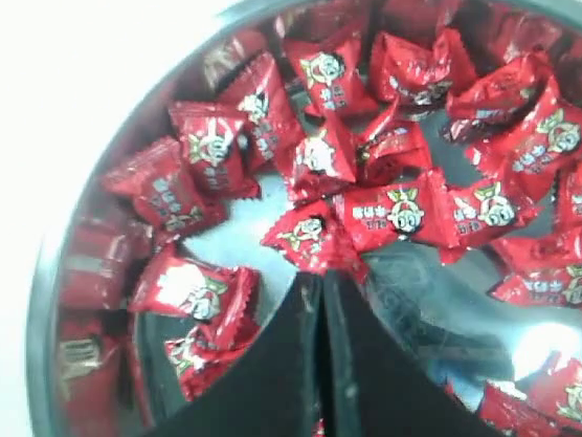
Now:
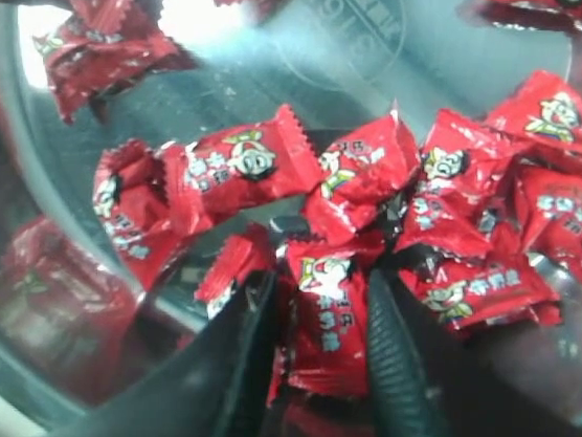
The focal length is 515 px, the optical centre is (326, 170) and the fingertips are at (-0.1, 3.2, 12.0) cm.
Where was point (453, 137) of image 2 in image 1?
[502, 411]
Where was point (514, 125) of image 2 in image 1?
[547, 408]
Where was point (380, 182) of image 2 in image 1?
out of view
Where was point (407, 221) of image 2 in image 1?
out of view
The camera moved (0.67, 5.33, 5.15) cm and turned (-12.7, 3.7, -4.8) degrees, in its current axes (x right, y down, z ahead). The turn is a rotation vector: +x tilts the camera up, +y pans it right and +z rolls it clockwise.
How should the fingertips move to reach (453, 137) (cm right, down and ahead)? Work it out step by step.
In image 1: (502, 411)
Lens distortion: small
Without the rotation = (502, 411) rotated by (12.7, -3.7, 4.8) degrees = (440, 291)
Parallax in y = 291 − 137 = 154 px
Pixels from centre = 291 − 170 = 121 px
Depth = (focal length × move down − pixels from centre × move ahead) ÷ parallax = (515 × 5.33 − 121 × 5.15) ÷ 154 = (2744.95 − 623.15) ÷ 154 = 2121.8 ÷ 154 = 13.8 cm
Right of the camera = (x − centre x) × depth ÷ focal length = (453 − 326) × 13.8 ÷ 515 = 3.4 cm
Down from the camera = (y − centre y) × depth ÷ focal length = (137 − 170) × 13.8 ÷ 515 = -0.9 cm
Offset = (right, down, depth) − fingertips = (3.4, -0.9, 13.8) − (-0.1, 3.2, 12.0) = (3.5, -4.1, 1.8) cm
Between the fingers? no
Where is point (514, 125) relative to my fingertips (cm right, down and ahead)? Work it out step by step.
In image 1: (547, 408)
Lens distortion: small
Without the rotation = (547, 408) rotated by (12.7, -3.7, 4.8) degrees = (480, 291)
Parallax in y = 291 − 125 = 166 px
Pixels from centre = 291 − 170 = 121 px
Depth = (focal length × move down − pixels from centre × move ahead) ÷ parallax = (515 × 5.33 − 121 × 5.15) ÷ 166 = (2744.95 − 623.15) ÷ 166 = 2121.8 ÷ 166 = 12.8 cm
Right of the camera = (x − centre x) × depth ÷ focal length = (514 − 326) × 12.8 ÷ 515 = 4.7 cm
Down from the camera = (y − centre y) × depth ÷ focal length = (125 − 170) × 12.8 ÷ 515 = -1.1 cm
Offset = (right, down, depth) − fingertips = (4.7, -1.1, 12.8) − (-0.1, 3.2, 12.0) = (4.8, -4.3, 0.8) cm
Between the fingers? no
